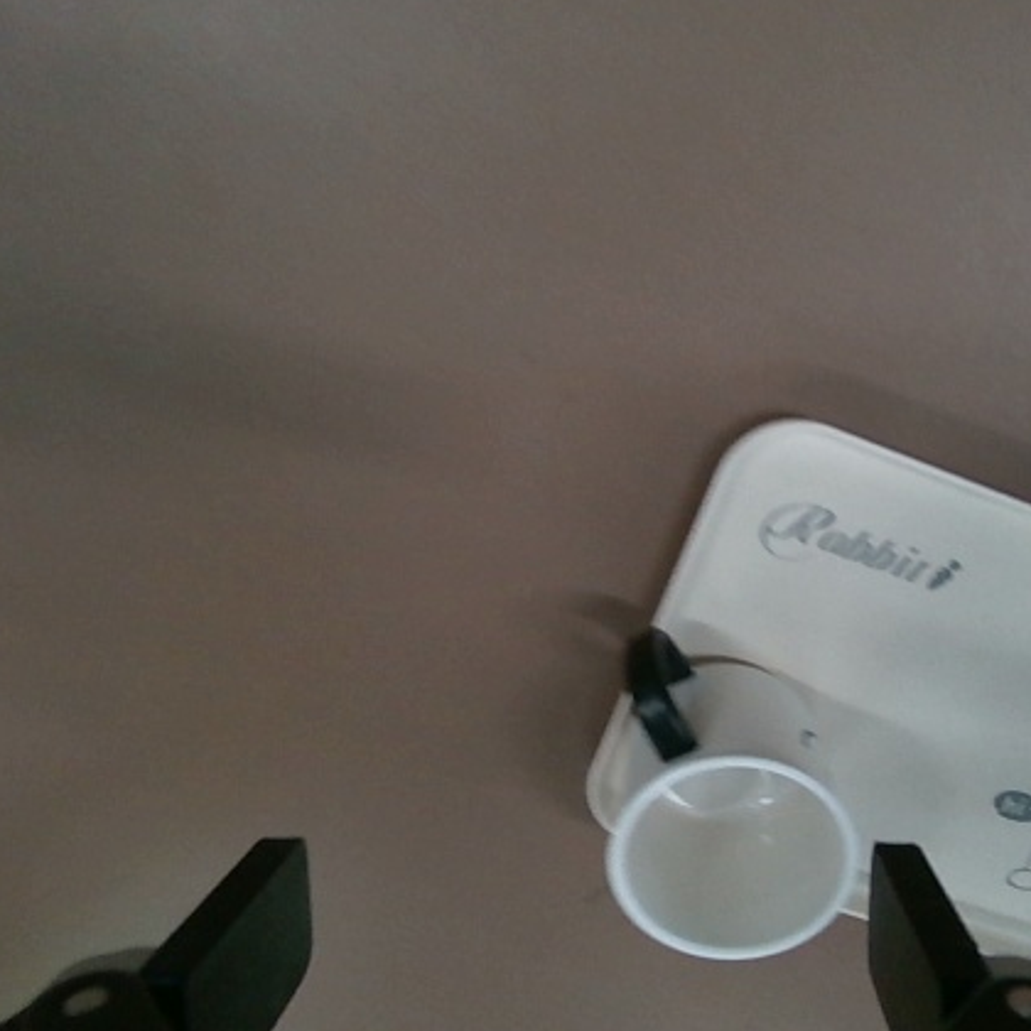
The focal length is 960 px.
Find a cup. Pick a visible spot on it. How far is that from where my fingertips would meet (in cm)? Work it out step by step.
Where the fingertips would meet: at (588, 893), depth ≈ 16.4 cm
Cup: at (735, 843), depth ≈ 43.1 cm
Ahead = object depth - fingertip depth = 43.1 - 16.4 = 26.7 cm
Right of the fingertips ≈ 5.0 cm
Down from the fingertips ≈ 7.8 cm
Straight-line distance = √(ahead² + right² + down²) = √(26.7² + 5.0² + 7.8²) = 28.3 cm
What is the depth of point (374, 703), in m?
0.441
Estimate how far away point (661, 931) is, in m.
0.378
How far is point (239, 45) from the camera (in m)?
0.348
